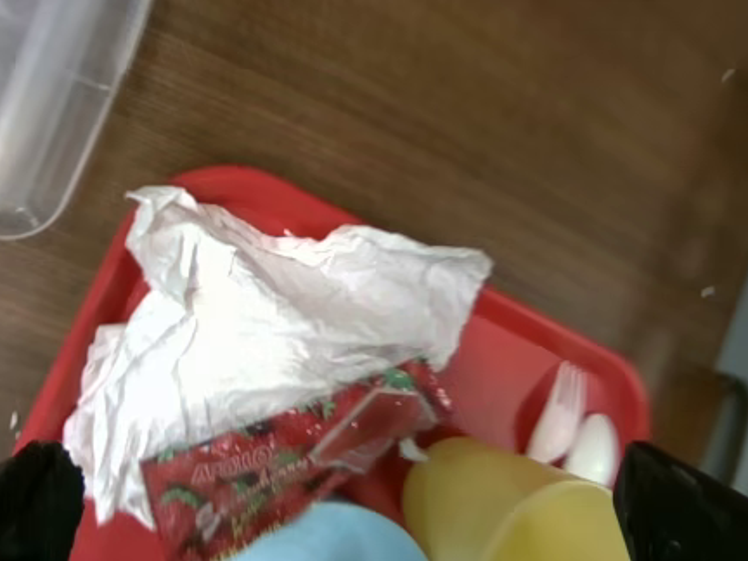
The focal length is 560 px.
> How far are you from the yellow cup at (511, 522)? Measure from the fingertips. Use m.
0.136 meters.
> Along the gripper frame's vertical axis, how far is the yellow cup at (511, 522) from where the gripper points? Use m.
Down 0.099 meters.
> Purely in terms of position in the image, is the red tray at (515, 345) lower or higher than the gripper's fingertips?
Higher.
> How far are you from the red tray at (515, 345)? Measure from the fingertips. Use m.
0.221 meters.
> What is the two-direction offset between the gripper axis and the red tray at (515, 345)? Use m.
Right 0.088 meters; down 0.094 meters.
